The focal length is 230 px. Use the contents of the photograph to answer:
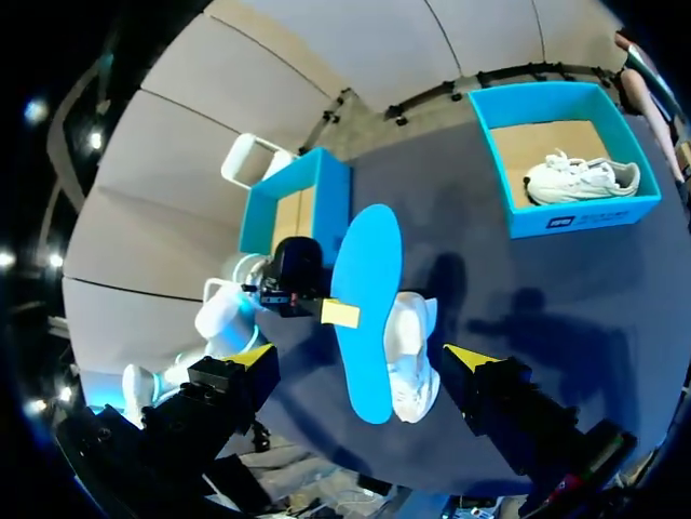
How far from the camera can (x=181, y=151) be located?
1208 millimetres

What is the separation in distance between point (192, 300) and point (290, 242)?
1.476 meters

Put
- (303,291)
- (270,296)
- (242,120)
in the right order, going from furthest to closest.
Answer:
(242,120), (303,291), (270,296)

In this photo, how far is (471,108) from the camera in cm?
122.9

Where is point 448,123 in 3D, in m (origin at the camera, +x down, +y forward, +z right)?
(-1.027, 1.325, 0.637)

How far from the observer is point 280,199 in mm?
848

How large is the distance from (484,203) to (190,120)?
80.55 inches

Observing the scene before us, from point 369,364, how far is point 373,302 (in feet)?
0.234

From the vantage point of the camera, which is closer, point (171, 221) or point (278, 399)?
point (278, 399)

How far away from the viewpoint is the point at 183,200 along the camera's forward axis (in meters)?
1.368

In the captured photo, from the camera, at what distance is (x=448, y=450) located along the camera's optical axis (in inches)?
14.51

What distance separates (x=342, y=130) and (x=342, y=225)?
176.0 centimetres

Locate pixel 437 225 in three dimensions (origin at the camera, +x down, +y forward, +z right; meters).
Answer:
(-0.093, 0.494, 0.177)

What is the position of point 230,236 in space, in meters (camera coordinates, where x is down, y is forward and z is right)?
(-0.263, 1.768, -1.149)

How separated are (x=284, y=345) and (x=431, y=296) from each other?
1.676ft

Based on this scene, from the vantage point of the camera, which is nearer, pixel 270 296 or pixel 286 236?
pixel 270 296

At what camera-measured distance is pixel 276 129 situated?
1.758m

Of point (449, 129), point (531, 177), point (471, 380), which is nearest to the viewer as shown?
point (471, 380)

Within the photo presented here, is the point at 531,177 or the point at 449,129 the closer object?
the point at 531,177

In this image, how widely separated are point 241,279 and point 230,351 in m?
0.147

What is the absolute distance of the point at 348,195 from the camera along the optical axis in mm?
644

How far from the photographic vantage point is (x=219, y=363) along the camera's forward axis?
70mm

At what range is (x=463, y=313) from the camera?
43.0 cm
